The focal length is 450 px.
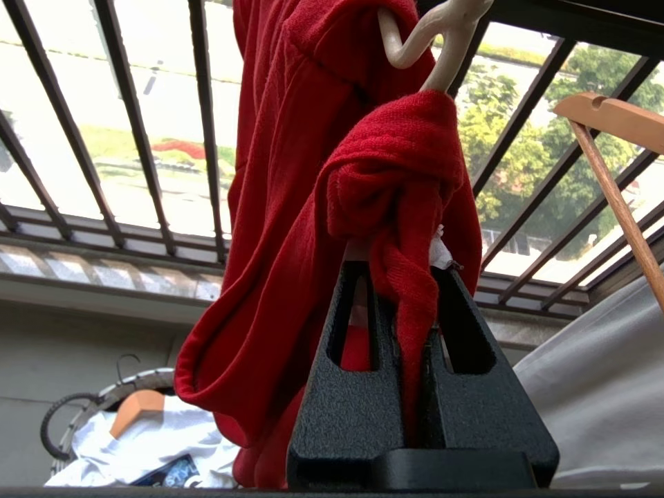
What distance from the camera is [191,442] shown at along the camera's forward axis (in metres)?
0.893

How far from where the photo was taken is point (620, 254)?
99.9 centimetres

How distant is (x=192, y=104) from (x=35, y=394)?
36.83 inches

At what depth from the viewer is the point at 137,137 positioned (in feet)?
2.863

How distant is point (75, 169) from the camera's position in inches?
38.91

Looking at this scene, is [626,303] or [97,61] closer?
[626,303]

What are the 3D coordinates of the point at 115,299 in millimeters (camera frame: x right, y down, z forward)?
(-566, 131, 1198)

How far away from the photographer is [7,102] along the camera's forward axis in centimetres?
84.7

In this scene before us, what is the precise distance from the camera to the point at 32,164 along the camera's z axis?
3.185 feet

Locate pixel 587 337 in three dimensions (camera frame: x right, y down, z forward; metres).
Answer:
(0.317, 0.110, 0.534)

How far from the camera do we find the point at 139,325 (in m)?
1.334

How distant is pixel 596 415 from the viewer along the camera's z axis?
0.507 m

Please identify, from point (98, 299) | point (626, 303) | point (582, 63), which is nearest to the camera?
point (626, 303)

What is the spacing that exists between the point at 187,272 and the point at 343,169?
1.110 metres

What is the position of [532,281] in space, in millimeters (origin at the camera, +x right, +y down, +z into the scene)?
(522, 85, 1135)

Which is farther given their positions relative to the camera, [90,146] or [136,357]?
[136,357]

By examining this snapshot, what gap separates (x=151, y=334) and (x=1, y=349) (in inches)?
15.67

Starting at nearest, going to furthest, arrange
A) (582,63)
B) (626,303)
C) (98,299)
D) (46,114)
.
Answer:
(626,303) → (582,63) → (46,114) → (98,299)

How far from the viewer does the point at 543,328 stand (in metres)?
1.141

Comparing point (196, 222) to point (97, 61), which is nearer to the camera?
point (97, 61)

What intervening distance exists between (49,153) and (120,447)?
61.7 cm

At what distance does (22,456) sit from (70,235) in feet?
1.880

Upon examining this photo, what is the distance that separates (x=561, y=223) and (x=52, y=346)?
1.376 meters
